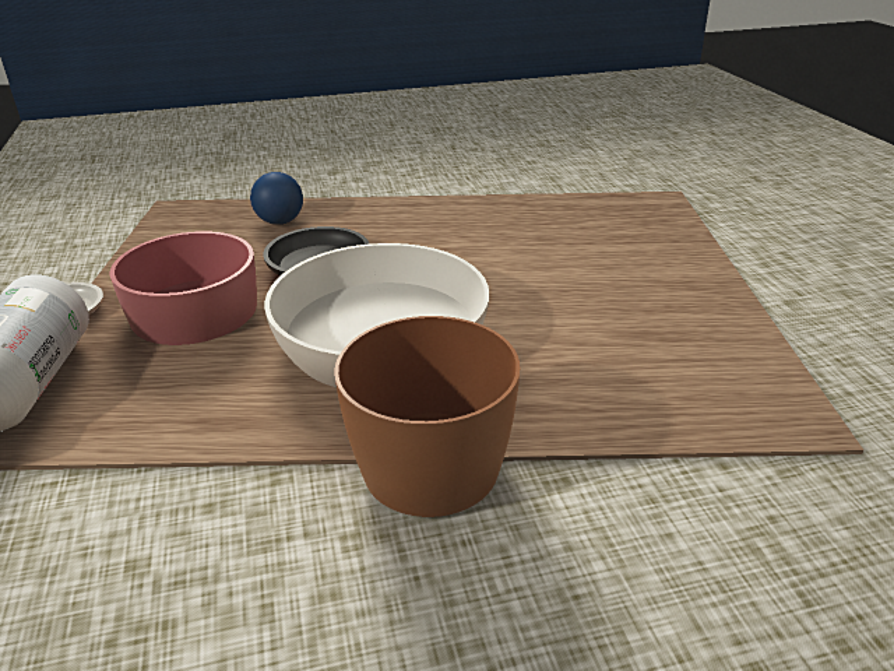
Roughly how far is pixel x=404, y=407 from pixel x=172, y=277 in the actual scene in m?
0.23 m.
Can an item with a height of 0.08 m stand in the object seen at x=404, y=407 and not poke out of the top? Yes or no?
No.
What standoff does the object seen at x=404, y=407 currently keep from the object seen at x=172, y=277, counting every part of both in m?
0.14 m.
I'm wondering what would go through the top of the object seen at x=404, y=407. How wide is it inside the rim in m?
0.08 m.
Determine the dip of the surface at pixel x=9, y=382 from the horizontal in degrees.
68 degrees.
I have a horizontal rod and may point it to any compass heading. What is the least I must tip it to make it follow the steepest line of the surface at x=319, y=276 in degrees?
74 degrees.
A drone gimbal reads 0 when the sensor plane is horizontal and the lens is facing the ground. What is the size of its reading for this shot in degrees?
57 degrees.
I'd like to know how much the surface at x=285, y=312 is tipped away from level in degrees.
68 degrees.
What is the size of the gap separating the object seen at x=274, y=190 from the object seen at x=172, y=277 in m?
0.08 m.
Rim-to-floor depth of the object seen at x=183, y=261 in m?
0.04 m.
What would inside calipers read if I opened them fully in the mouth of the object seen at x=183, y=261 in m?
0.08 m.
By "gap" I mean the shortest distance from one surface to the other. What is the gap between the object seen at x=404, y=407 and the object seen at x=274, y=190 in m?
0.26 m.
